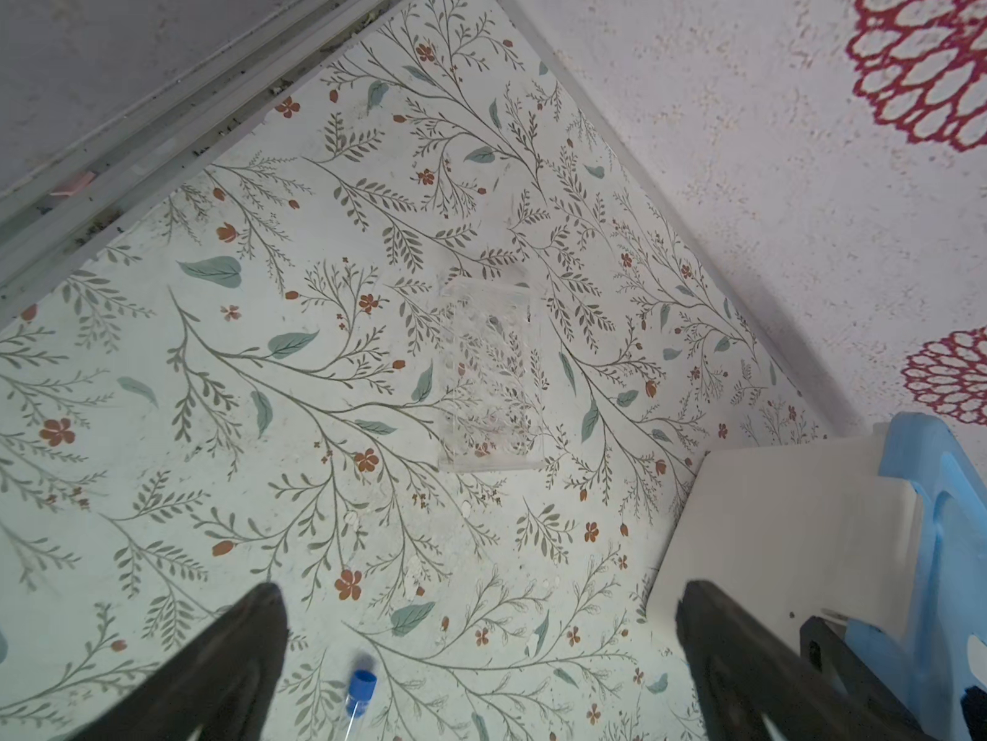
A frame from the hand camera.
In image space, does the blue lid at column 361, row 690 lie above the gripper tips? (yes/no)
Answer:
No
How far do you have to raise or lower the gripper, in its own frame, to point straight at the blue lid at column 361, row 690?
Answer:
Down 19.8 cm
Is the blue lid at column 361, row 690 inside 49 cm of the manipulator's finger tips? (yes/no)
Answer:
Yes
